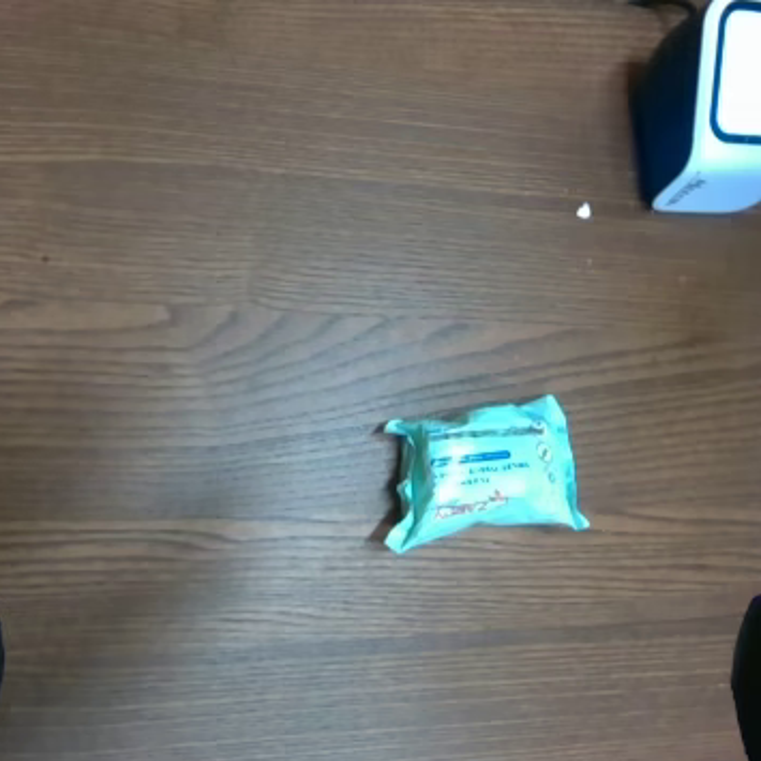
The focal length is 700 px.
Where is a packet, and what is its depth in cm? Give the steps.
Pixel: (489, 472)
Opposite edges: (395, 483), (574, 461)
Apparent span = sqrt((574 - 395)**2 + (483 - 461)**2) = 180 px
True span ~ 10.6 cm
Depth = focal length * true span / apparent span = 700 * 10.6 / 180 = 41.2 cm
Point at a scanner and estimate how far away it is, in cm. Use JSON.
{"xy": [732, 106], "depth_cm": 43.8}
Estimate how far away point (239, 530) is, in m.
0.399
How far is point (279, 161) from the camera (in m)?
0.437
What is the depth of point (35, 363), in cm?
38.6
